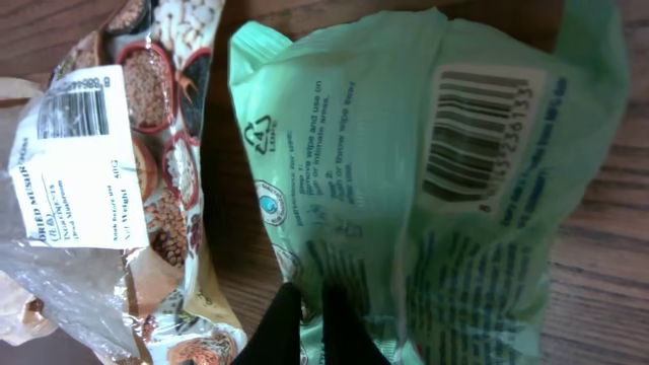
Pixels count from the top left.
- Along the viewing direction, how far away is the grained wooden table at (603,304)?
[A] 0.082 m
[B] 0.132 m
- A
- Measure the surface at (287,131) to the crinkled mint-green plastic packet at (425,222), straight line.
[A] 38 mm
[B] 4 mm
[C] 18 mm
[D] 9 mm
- A
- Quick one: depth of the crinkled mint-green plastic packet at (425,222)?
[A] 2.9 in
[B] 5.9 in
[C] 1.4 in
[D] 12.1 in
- A
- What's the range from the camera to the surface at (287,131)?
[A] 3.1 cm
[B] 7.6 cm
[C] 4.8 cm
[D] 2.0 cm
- B
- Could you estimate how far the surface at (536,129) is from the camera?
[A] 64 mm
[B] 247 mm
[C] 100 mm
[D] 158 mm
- A
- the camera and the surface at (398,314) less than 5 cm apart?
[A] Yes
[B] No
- B
